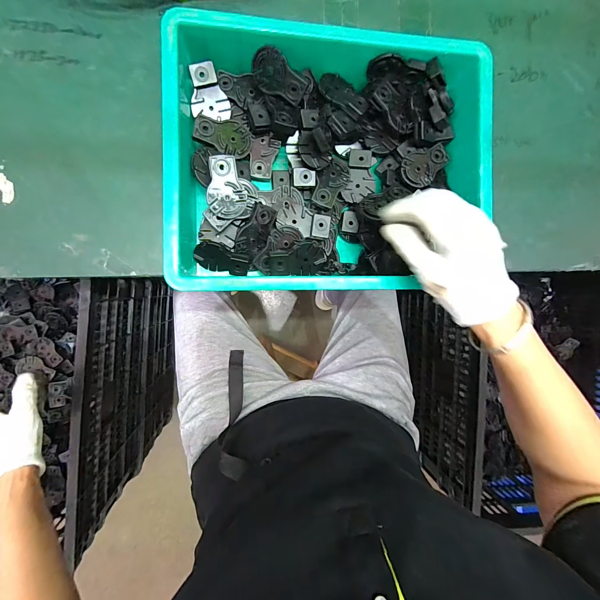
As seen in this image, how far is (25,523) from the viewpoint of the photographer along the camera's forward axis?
31.1cm

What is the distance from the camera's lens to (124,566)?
38.77 inches

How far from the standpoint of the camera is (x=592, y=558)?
0.761 ft

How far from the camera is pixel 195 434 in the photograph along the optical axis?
0.491m

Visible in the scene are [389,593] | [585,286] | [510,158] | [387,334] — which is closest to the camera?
[389,593]

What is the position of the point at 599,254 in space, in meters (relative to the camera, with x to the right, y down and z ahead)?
(0.426, -0.066, 0.446)

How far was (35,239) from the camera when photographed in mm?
326

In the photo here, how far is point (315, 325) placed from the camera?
112.5 cm

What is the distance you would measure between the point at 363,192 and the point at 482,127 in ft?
0.455

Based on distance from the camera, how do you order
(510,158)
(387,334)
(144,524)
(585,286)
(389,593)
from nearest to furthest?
(389,593), (510,158), (387,334), (585,286), (144,524)

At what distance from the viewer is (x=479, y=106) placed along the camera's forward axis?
332 mm

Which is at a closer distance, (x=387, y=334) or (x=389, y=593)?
(x=389, y=593)

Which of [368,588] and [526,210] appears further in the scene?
[526,210]

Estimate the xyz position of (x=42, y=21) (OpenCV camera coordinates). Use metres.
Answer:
(-0.286, -0.309, 0.317)

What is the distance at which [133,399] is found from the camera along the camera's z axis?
709mm

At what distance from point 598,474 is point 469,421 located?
13.38 inches

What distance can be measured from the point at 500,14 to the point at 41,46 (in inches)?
22.83

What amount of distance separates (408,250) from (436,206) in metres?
0.043

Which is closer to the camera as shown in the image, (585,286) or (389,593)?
(389,593)

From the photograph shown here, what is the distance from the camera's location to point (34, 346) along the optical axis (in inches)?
21.70

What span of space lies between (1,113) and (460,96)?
0.508m

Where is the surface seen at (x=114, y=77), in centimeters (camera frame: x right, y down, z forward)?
(-21.5, -25.8, 33.5)

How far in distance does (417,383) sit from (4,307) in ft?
3.033
